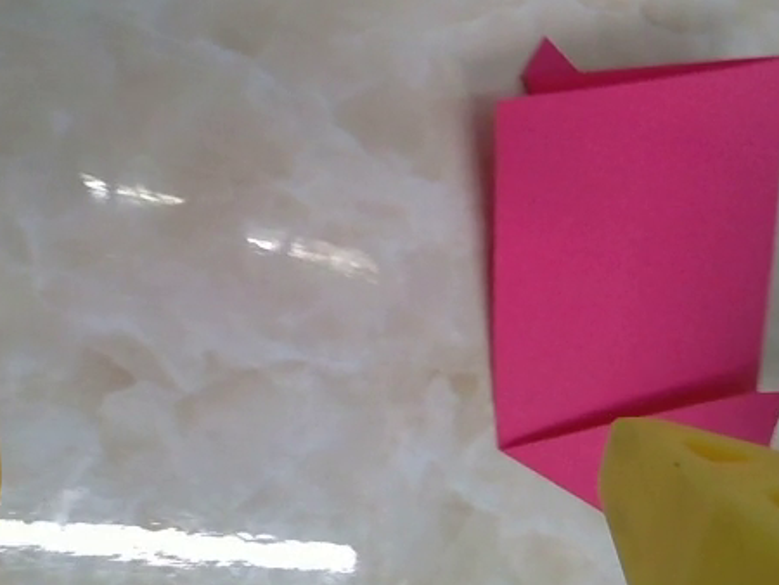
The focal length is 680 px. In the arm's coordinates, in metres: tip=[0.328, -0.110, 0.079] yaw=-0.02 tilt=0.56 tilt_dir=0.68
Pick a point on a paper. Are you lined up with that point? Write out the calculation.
Paper: at (636, 180)
Where the gripper would land: (170, 320)
Offset right in the picture ~ 0.116 m
Offset up in the picture ~ 0.029 m
Picture right, in the arm's axes = (cos(yaw), sin(yaw)) = (cos(-0.02), sin(-0.02)) = (1.000, -0.020)
Picture up, in the arm's axes = (-sin(yaw), cos(yaw)) = (0.020, 1.000)
Move = offset right * picture right + offset up * picture up = 0.116 * (1.000, -0.020) + 0.029 * (0.020, 1.000) = (0.117, 0.027) m
New position = tip + move = (0.328, -0.110) + (0.117, 0.027) = (0.445, -0.083) m
Length of the move = sqrt(0.117**2 + 0.027**2) = 0.120 m
Lined up (within 0.02 m)? 0.120 >= 0.02, so no
